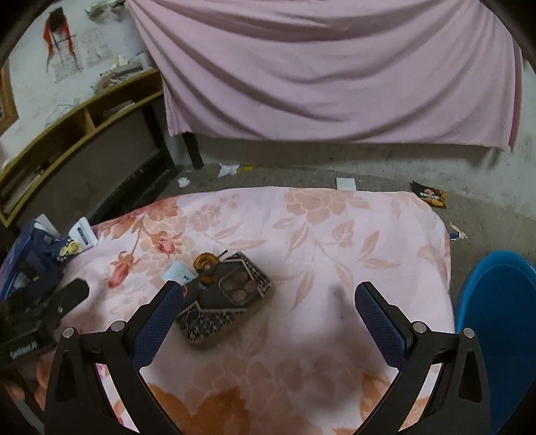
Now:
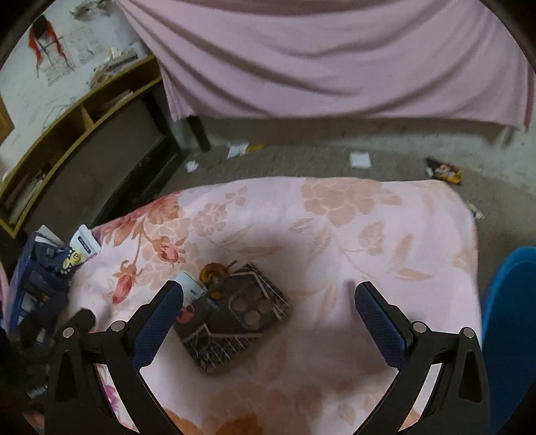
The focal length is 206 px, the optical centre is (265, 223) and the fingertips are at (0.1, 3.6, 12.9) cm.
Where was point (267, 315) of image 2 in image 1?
[252, 293]
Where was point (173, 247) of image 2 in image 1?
[170, 240]
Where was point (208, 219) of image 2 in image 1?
[204, 217]
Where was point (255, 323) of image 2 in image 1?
[241, 300]
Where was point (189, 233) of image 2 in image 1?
[186, 229]
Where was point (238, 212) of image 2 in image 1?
[230, 212]
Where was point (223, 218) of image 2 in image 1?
[218, 217]
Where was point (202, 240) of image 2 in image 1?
[197, 234]
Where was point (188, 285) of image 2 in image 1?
[182, 272]
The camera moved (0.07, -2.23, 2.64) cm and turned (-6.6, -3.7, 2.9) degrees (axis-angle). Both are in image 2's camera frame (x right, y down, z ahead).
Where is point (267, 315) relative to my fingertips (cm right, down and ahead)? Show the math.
Same point in image 1: (252, 293)
Lens distortion: small
Without the rotation = (252, 293) rotated by (6.6, 3.7, -2.9) degrees = (268, 268)
Disparity in y = 268 - 315 = -47 px
Pixels from centre = 268 - 223 = 45 px
Depth = (focal length × move down - pixels from centre × move ahead) / disparity = (206 × (-2.23) - 45 × 2.64) / (-47) = (-459.38 - 118.8) / (-47) = -578.18 / (-47) = 12.3 cm
Right of the camera ≈ 0.1 cm
Down from the camera ≈ 5.9 cm
Offset = (right, down, depth) - fingertips = (0.1, 5.9, 12.3) - (0.1, 3.6, 12.9) = (0.0, 2.3, -0.6) cm
Between the fingers? no
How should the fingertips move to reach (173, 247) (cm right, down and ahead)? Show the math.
Same point in image 1: (170, 240)
Lens distortion: small
Without the rotation = (170, 240) rotated by (6.6, 3.7, -2.9) degrees = (186, 220)
Disparity in y = 220 - 247 = -27 px
Pixels from centre = 220 - 223 = -3 px
Depth = (focal length × move down - pixels from centre × move ahead) / disparity = (206 × (-2.23) - (-3) × 2.64) / (-27) = (-459.38 - (-7.92)) / (-27) = -451.46 / (-27) = 16.7 cm
Right of the camera ≈ -8.1 cm
Down from the camera ≈ 2.1 cm
Offset = (right, down, depth) - fingertips = (-8.1, 2.1, 16.7) - (0.1, 3.6, 12.9) = (-8.2, -1.5, 3.8) cm
Between the fingers? no
